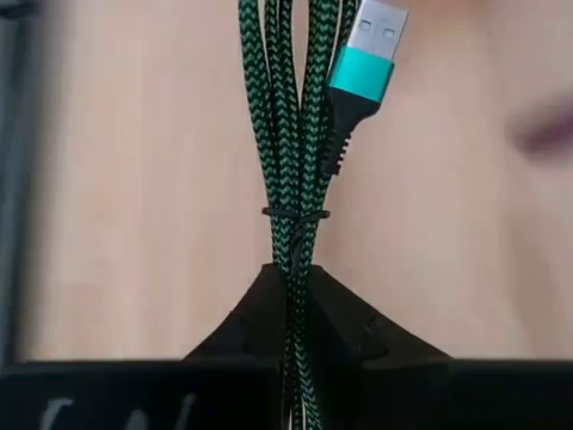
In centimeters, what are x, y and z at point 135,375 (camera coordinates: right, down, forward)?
(-1.4, 1.5, 3.4)

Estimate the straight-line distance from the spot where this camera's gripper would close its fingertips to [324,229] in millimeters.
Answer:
171

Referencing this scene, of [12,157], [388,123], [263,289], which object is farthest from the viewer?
[12,157]

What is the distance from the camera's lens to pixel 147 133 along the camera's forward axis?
320 millimetres

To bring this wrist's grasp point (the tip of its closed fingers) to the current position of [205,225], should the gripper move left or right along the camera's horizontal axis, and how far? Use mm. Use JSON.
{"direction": "left", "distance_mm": 65}

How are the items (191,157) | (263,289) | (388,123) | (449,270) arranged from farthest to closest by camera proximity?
(191,157), (388,123), (449,270), (263,289)

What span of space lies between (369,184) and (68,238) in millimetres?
252

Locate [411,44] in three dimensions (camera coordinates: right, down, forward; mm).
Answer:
(91, -124, 289)

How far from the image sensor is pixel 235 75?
0.313m

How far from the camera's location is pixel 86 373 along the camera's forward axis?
3.4 cm

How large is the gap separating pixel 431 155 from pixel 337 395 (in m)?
0.233

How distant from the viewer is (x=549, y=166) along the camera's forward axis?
0.258 metres

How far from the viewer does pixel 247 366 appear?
35 mm

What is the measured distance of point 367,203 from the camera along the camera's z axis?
27.6 cm

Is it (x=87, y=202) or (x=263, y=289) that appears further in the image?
(x=87, y=202)

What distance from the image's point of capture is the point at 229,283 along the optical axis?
0.286 metres

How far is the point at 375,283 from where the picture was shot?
267 millimetres

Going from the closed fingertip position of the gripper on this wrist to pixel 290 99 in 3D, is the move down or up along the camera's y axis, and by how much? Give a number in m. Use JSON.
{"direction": "up", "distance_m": 0.048}

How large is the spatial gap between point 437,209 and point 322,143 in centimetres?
19.5

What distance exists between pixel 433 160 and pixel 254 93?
209mm

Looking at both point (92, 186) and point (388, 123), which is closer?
point (388, 123)

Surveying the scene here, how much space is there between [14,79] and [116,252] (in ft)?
0.687

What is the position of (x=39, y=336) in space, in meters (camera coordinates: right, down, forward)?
(-0.208, 0.102, 0.309)

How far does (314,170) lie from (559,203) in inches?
9.04

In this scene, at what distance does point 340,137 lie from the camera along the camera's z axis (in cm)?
9.4

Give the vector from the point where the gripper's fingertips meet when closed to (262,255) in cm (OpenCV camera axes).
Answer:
(-2.1, 0.9, 17.5)

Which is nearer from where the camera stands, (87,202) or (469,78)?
(469,78)
